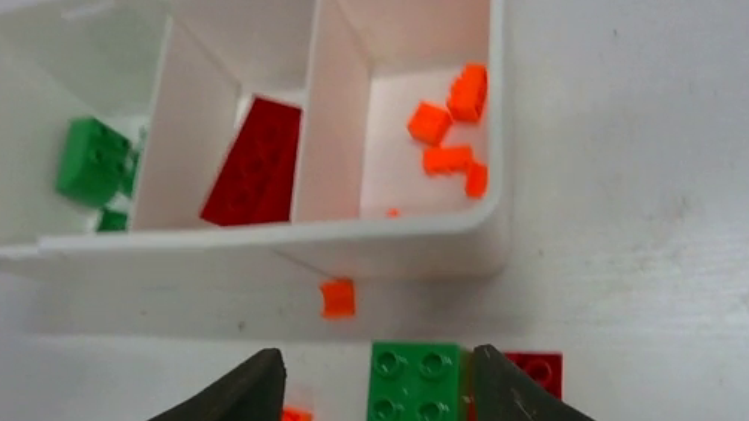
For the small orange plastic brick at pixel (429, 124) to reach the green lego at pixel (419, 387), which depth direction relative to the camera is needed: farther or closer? closer
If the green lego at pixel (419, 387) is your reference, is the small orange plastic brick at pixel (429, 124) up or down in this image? up
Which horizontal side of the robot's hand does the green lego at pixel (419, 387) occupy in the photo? right
